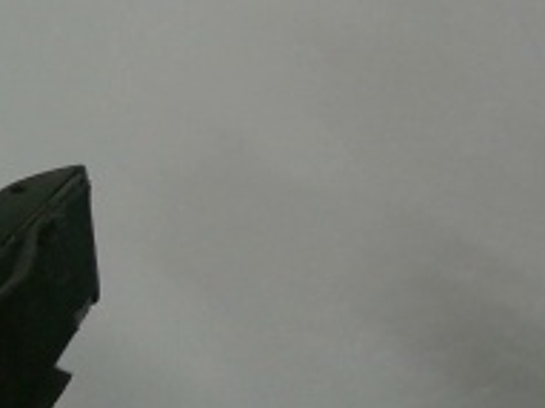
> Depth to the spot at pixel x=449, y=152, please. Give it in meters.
The camera is separated from the spot at pixel x=449, y=152 by 0.157 m.
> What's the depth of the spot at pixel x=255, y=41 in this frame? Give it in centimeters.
The camera is separated from the spot at pixel x=255, y=41 by 18.9 cm.
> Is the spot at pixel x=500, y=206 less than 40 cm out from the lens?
yep
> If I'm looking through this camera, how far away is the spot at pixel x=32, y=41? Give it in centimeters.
Relative to the camera, the spot at pixel x=32, y=41 sits at a depth of 21.4 cm.
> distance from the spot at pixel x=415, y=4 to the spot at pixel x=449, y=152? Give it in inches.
The distance separating the spot at pixel x=415, y=4 and the spot at pixel x=449, y=152 is roughly 2.0 in.
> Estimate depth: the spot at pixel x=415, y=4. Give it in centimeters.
From the viewpoint of this photo, the spot at pixel x=415, y=4 is 18.0 cm away.
